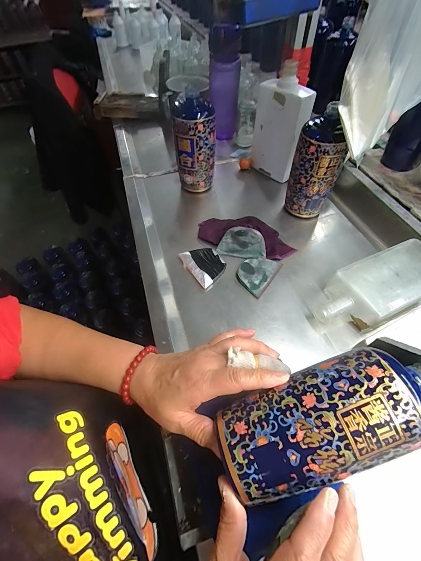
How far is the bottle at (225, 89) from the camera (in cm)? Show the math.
Endpoints: (225, 23), (225, 140)
True span ≈ 29.5 cm
Span in pixels = 140 - 23 = 117 px
Focal length ≈ 260 px
Distance = focal length × true span / span in pixels = 260 × 29.5 / 117 = 65.6 cm
